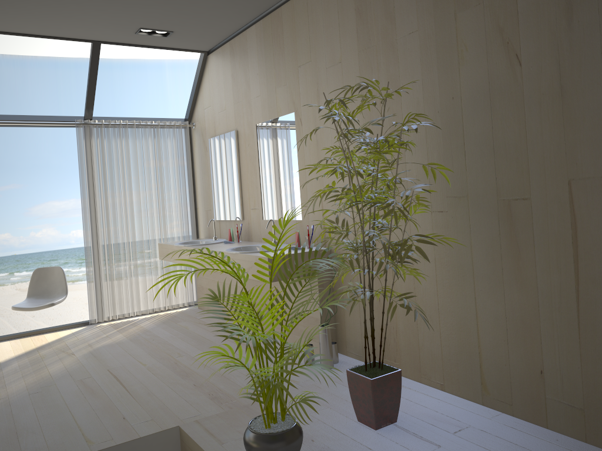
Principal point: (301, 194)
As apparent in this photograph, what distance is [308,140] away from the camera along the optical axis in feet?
13.1

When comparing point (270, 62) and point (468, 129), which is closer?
point (468, 129)

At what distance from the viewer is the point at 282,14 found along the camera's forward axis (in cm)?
421

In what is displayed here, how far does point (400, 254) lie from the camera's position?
2390 millimetres

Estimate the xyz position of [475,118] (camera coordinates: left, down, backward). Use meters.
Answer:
(-0.90, -0.39, -2.69)

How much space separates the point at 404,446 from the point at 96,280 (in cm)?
391

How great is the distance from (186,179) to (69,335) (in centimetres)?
200

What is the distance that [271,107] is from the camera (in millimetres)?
4443

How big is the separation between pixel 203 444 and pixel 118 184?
11.5ft

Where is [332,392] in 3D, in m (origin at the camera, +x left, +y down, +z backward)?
(-0.19, 1.18, -3.08)

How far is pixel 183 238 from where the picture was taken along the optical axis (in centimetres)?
579

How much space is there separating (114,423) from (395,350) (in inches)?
67.2

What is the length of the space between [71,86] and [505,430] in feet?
49.1

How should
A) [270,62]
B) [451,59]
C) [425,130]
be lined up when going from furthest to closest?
[270,62] → [425,130] → [451,59]

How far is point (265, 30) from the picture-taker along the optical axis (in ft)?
14.6

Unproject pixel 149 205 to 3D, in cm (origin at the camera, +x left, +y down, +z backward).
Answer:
(165, 13, -565)

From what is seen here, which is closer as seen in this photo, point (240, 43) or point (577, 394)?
point (577, 394)

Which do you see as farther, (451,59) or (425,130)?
(425,130)

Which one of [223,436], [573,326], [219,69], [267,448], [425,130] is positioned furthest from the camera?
[219,69]

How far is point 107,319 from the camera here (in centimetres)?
534

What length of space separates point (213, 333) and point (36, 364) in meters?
1.42

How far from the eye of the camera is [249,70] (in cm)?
473

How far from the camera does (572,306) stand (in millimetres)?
2318
